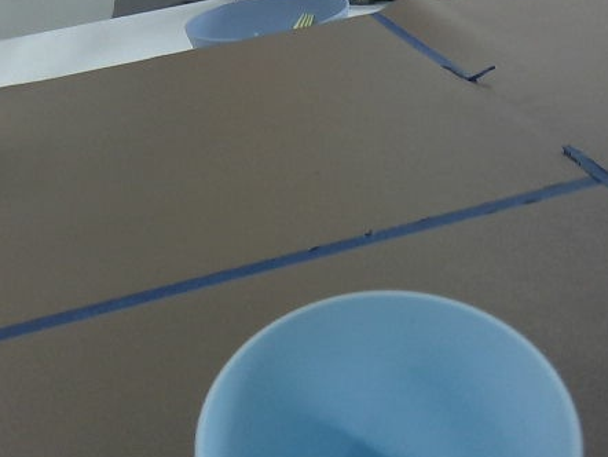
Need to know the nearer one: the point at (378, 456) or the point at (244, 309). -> point at (378, 456)
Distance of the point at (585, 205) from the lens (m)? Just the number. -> 0.330
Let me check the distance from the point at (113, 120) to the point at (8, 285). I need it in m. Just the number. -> 0.211
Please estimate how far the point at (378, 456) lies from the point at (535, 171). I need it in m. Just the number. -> 0.230
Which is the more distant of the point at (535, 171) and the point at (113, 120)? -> point at (113, 120)
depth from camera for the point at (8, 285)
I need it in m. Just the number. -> 0.346
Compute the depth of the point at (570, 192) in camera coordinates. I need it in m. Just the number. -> 0.341
